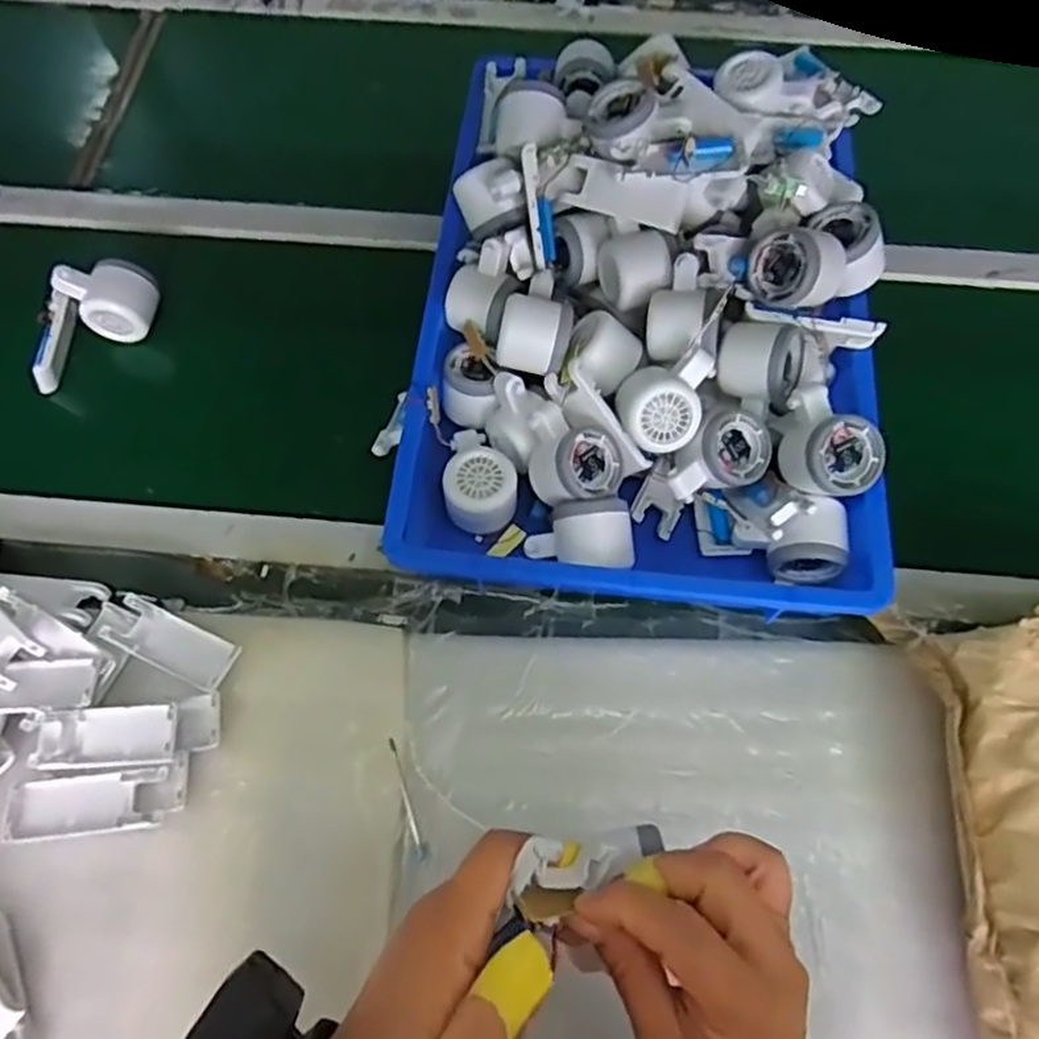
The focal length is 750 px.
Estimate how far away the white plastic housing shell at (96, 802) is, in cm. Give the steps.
Edge pixels: (5, 818), (187, 785)
Physical size ≈ 12.9 cm
Size in the image = √((187 − 5)² + (818 − 785)²) = 185 px
Depth = focal length × physical size / size in the image = 750 × 12.9 / 185 = 52.3 cm
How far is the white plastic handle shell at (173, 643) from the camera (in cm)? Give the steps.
Edge pixels: (101, 608), (227, 674)
Physical size ≈ 10.8 cm
Size in the image = √((227 − 101)² + (674 − 608)²) = 142 px
Depth = focal length × physical size / size in the image = 750 × 10.8 / 142 = 57.0 cm
